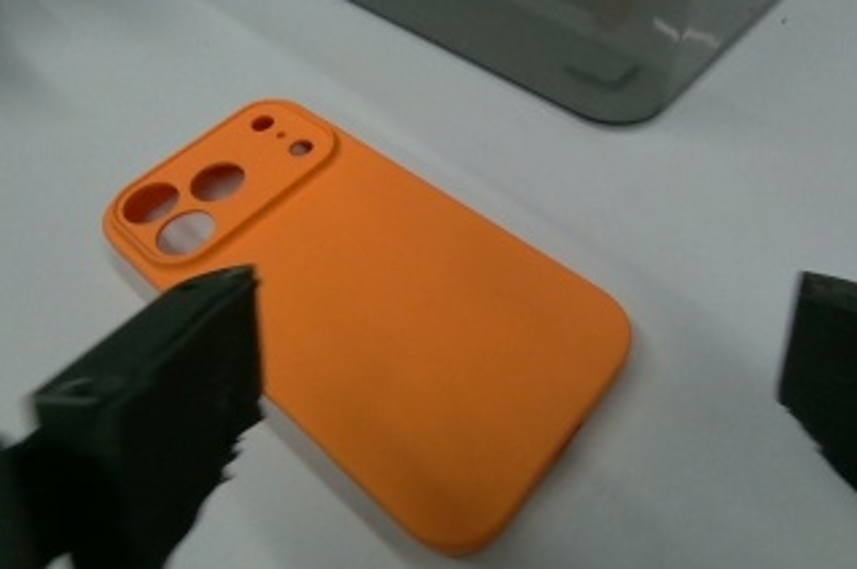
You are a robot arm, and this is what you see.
the orange case at (444, 344) grip opening	72 mm
